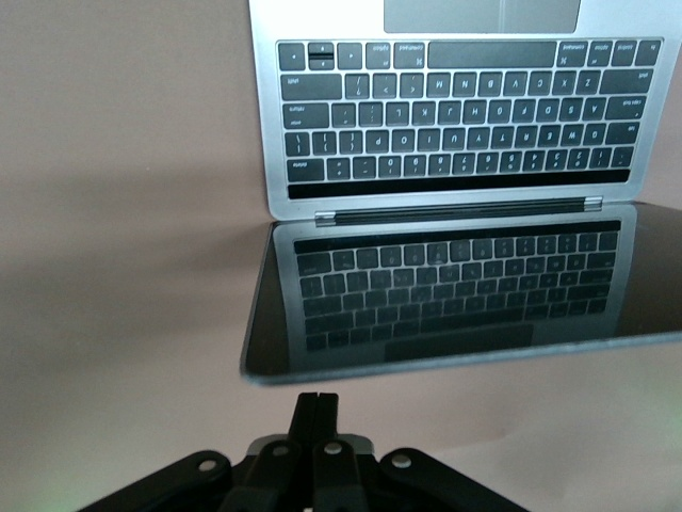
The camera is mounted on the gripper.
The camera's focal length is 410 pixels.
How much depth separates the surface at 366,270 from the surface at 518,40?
approximately 0.039 meters
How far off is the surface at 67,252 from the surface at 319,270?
approximately 0.198 meters
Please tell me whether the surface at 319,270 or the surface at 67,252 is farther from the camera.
the surface at 67,252
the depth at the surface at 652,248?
approximately 0.258 meters
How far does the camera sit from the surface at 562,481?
approximately 0.483 meters
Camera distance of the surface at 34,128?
approximately 0.265 meters
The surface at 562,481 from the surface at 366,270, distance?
approximately 0.430 meters
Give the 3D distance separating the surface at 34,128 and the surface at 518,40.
approximately 0.325 meters
